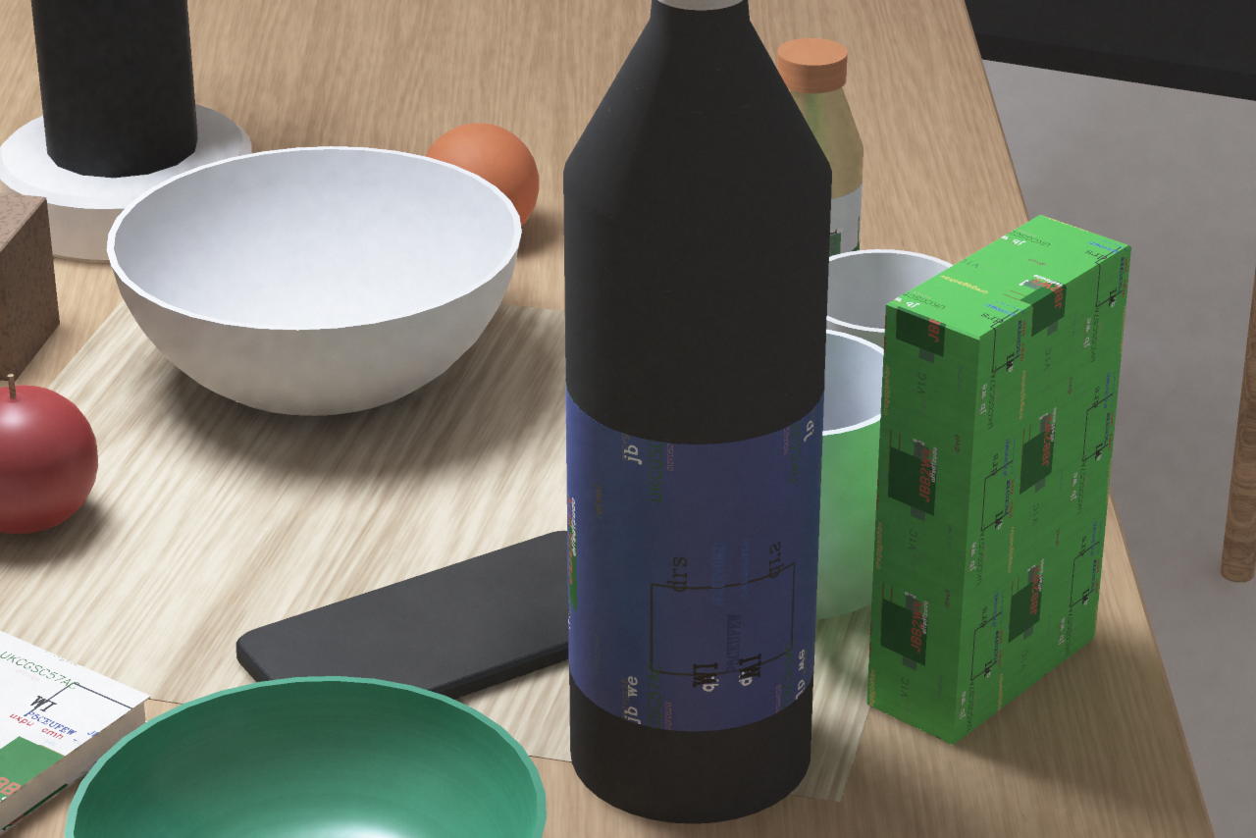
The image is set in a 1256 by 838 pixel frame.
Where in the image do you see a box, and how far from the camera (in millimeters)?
(994, 473), 1054 millimeters

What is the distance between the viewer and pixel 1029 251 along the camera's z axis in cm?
107.1

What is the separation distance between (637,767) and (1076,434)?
0.662 ft

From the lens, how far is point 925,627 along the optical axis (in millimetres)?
1085

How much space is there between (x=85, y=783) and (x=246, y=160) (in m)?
0.443

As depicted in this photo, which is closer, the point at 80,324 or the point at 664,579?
the point at 664,579

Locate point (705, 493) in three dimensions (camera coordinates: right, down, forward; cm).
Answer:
(2.5, 2.4, 99.1)

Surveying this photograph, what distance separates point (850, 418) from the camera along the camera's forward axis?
3.982 ft

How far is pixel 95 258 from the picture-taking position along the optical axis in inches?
56.46

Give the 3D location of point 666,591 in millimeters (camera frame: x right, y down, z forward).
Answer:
(13, 58, 1012)

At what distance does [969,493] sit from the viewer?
1045mm

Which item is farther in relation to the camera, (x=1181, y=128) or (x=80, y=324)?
(x=1181, y=128)

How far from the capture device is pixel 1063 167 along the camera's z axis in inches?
126.02

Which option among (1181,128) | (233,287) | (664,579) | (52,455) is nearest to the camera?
(664,579)

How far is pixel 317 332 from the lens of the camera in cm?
123.4

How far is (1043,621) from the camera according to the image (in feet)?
3.678

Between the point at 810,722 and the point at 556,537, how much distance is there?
0.172m

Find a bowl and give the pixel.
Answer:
(316, 271)

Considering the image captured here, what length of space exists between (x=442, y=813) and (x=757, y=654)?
0.123 meters
